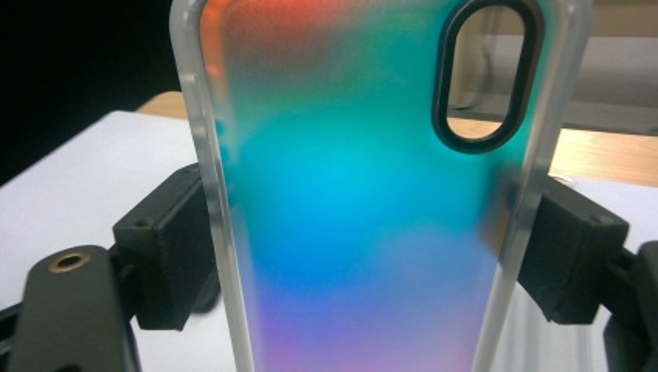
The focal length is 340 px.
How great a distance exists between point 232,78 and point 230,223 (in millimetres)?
34

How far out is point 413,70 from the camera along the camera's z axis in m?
0.066

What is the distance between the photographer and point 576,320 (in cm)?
7.6

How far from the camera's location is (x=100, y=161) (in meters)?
0.479

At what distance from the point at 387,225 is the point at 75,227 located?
1.425 ft

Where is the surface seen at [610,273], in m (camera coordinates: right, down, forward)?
(0.059, 0.018, 0.070)

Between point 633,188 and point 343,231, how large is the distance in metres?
0.333

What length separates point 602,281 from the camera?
0.234 ft

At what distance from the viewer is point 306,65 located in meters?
0.066

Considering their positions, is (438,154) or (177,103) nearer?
(438,154)

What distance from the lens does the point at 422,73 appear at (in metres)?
0.066

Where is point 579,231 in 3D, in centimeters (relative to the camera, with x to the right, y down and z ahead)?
(5.2, 1.0, 7.0)

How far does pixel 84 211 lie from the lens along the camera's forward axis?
0.403 metres

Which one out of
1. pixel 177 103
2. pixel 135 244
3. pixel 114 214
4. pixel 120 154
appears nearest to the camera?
pixel 135 244

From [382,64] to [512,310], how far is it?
0.231 meters

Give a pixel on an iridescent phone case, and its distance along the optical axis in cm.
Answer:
(357, 210), 7.9 cm

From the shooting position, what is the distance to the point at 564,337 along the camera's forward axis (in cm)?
21.3

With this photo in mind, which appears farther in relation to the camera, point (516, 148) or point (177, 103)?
point (177, 103)
